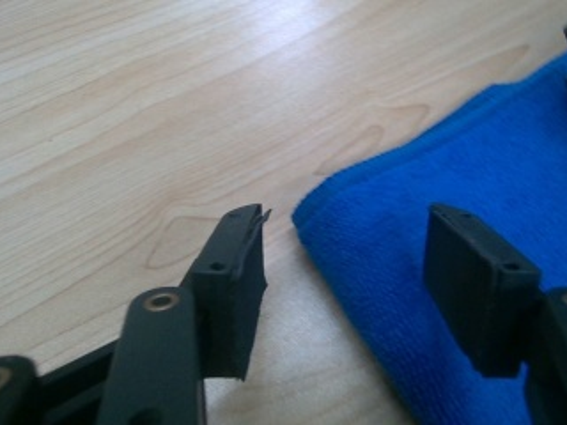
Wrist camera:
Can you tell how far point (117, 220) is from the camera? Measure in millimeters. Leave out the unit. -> 138
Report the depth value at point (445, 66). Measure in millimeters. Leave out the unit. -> 176
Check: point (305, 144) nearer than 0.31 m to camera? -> Yes.
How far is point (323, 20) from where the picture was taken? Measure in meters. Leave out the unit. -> 0.189
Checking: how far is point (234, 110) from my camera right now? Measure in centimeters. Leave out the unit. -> 16.1
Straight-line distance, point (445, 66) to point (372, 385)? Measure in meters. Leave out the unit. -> 0.145
